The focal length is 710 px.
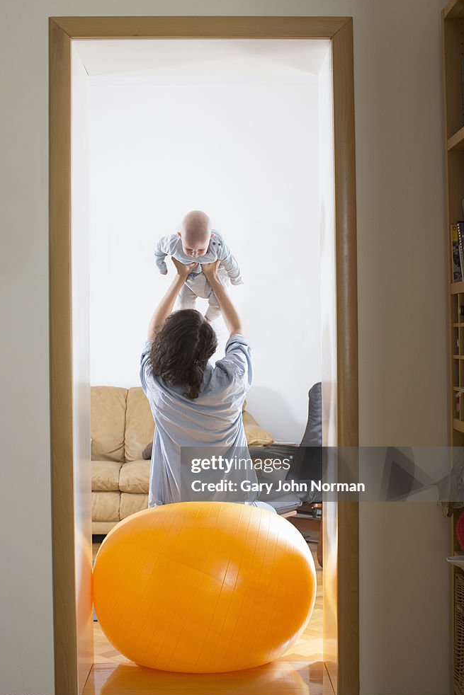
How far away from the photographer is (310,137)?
5.35m

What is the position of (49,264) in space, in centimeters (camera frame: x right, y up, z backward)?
(-60, 27, -235)

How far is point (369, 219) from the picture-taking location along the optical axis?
2.39 metres

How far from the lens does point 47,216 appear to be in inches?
92.8

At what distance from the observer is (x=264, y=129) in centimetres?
538

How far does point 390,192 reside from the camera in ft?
7.83

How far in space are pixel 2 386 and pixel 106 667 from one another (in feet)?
3.63

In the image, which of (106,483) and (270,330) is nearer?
(106,483)

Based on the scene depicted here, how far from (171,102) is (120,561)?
3948 mm

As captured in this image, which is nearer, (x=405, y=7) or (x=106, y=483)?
(x=405, y=7)

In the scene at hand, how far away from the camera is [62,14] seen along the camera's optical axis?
2.35 metres

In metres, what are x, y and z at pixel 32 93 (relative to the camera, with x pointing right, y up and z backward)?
(-0.65, 0.83, -2.34)

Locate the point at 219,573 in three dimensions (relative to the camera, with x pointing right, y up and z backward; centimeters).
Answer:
(-4, -75, -235)

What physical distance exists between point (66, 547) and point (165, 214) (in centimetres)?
349

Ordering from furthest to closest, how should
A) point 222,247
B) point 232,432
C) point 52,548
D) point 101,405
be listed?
point 101,405 → point 222,247 → point 232,432 → point 52,548

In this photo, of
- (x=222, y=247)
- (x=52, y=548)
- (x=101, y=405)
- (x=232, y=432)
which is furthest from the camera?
(x=101, y=405)

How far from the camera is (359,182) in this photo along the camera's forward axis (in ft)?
7.83

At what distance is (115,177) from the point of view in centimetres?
542

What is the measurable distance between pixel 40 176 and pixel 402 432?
148 centimetres

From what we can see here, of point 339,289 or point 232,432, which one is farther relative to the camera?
point 232,432

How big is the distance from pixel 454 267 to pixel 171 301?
68.6 inches

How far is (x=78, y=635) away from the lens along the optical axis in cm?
238

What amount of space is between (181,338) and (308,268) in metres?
2.49
